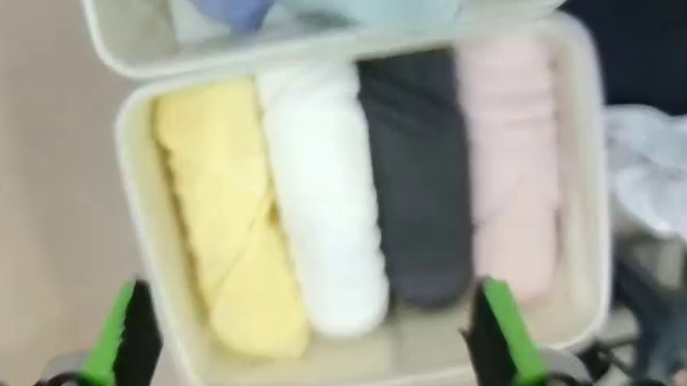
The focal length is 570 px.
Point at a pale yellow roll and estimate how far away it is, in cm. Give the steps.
Pixel: (208, 129)
Edges: (186, 235), (276, 215)
Apparent size = sqrt((276 - 186)^2 + (235 - 215)^2) = 92 px
True size: about 6.4 cm
Distance = focal length * true size / apparent size = 570 * 6.4 / 92 = 39.7 cm
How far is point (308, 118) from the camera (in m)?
0.37
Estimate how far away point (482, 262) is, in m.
0.40
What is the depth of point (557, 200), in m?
0.38
